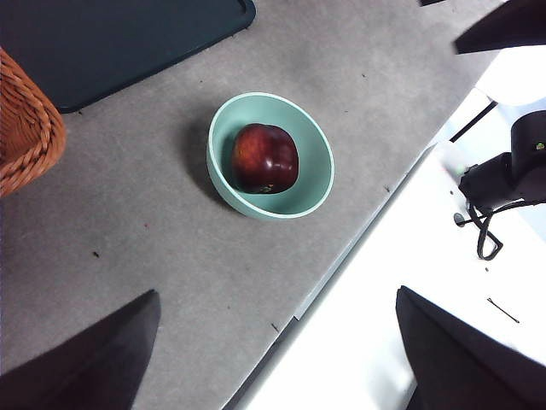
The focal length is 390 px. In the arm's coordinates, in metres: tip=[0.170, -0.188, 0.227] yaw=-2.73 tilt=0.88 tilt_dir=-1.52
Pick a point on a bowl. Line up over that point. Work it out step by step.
Bowl: pixel (300, 200)
Where the gripper would land: (172, 355)
Error right in the picture ≈ 0.095 m
Error up in the picture ≈ 0.136 m
Picture right, in the arm's axes = (cos(yaw), sin(yaw)) = (cos(-2.73), sin(-2.73)) = (-0.916, -0.400)
Picture up, in the arm's axes = (-sin(yaw), cos(yaw)) = (0.400, -0.916)
Move = error right × picture right + error up × picture up = 0.095 × (-0.916, -0.400) + 0.136 × (0.400, -0.916) = (-0.033, -0.163) m
Target = tip + move = (0.170, -0.188) + (-0.033, -0.163) = (0.137, -0.351) m
Length of the move = √((-0.033)² + (-0.163)²) = 0.166 m
Lined up already (within 0.02 m)? 0.166 ≥ 0.02, so no
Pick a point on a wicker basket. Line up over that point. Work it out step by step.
Wicker basket: pixel (32, 134)
Where the gripper would land: (172, 355)
Error right in the picture ≈ -0.116 m
Error up in the picture ≈ 0.126 m
Picture right, in the arm's axes = (cos(yaw), sin(yaw)) = (cos(-2.73), sin(-2.73)) = (-0.916, -0.400)
Picture up, in the arm's axes = (-sin(yaw), cos(yaw)) = (0.400, -0.916)
Move = error right × picture right + error up × picture up = -0.116 × (-0.916, -0.400) + 0.126 × (0.400, -0.916) = (0.157, -0.069) m
Target = tip + move = (0.170, -0.188) + (0.157, -0.069) = (0.327, -0.257) m
Length of the move = √(0.157² + (-0.069)²) = 0.171 m
Lined up already (within 0.02 m)? 0.171 ≥ 0.02, so no
